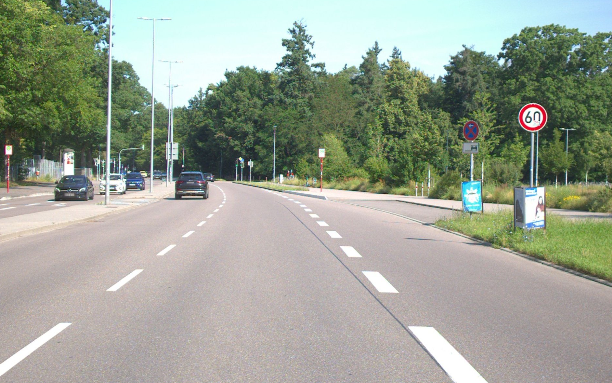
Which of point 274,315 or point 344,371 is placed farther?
point 274,315

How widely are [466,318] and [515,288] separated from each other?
3673 mm

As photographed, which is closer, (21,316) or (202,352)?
(202,352)

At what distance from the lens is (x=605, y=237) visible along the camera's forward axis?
22.4 m

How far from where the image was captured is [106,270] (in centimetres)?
1704

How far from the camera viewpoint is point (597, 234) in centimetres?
2369

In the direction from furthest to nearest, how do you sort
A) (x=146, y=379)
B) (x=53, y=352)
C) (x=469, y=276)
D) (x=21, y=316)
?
1. (x=469, y=276)
2. (x=21, y=316)
3. (x=53, y=352)
4. (x=146, y=379)

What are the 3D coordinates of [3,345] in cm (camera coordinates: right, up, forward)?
(-262, -132, 965)

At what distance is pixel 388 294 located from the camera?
14.1 m

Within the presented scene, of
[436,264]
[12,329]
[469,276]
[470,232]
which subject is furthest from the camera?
[470,232]

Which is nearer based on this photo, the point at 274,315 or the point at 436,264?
the point at 274,315

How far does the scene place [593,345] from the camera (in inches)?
405

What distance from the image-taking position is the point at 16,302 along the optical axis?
12.7 metres

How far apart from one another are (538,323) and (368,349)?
2.66 m

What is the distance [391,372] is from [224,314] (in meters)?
3.59

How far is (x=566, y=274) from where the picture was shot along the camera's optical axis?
1783 cm

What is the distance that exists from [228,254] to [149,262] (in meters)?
2.03

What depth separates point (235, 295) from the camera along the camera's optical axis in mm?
13705

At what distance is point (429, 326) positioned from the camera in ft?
36.8

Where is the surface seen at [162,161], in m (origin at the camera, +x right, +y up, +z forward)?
(-10.13, 2.10, 78.31)

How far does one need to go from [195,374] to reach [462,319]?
13.7 feet

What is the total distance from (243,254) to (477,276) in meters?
4.98

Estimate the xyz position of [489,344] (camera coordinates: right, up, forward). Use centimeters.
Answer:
(168, -138, 1016)
